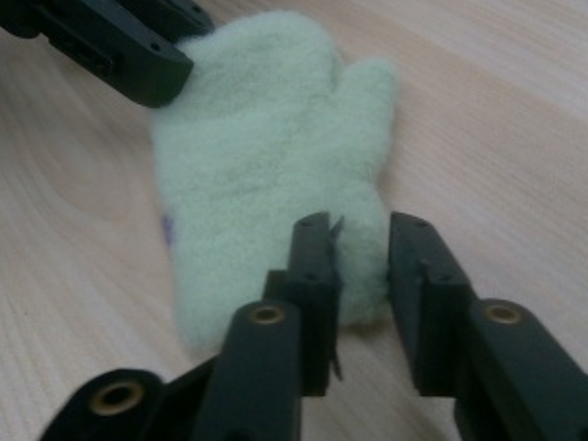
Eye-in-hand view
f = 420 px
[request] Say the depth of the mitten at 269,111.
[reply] 11.9 cm.
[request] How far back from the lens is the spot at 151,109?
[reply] 14.1 cm.
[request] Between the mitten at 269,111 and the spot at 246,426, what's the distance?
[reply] 9.0 cm.
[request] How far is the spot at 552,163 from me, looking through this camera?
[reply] 12.2 cm.
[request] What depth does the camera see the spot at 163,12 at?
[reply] 13.5 cm.
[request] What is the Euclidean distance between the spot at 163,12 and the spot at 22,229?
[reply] 9.1 cm.
